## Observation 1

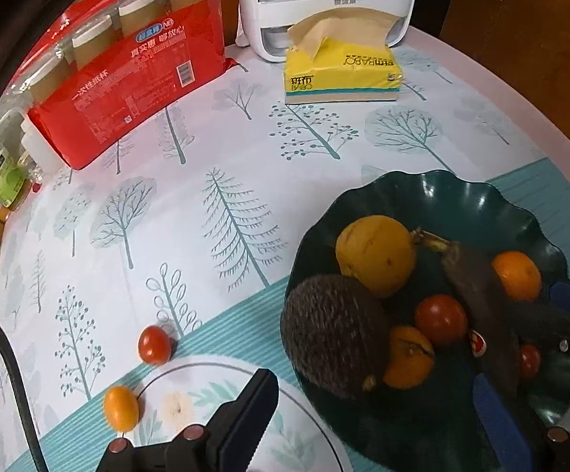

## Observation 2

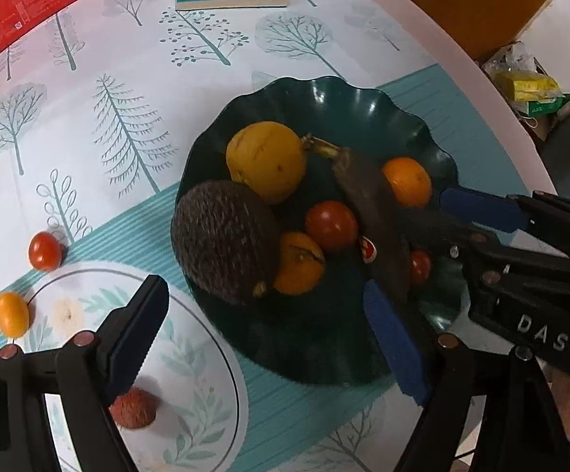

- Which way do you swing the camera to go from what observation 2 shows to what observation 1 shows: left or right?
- Left.
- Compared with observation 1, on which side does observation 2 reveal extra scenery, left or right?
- Right.
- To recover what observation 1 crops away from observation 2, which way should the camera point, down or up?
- Down.
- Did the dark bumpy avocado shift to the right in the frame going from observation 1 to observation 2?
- No.
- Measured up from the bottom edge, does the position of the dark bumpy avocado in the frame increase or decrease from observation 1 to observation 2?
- Increase.
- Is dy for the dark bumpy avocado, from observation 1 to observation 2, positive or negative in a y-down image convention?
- Negative.
